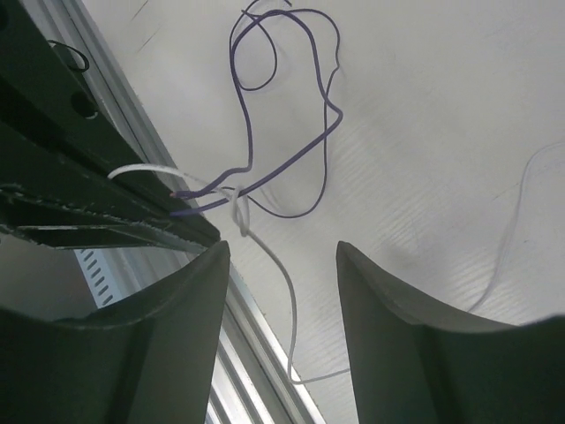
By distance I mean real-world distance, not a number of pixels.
pixel (237, 75)–pixel (366, 109) distance:
130 millimetres
pixel (237, 75) distance from viewpoint:
323 millimetres
nearer to lens (pixel (1, 116) / pixel (366, 109)):
Pixel (1, 116)
d(pixel (473, 164), pixel (1, 116)):
256 millimetres
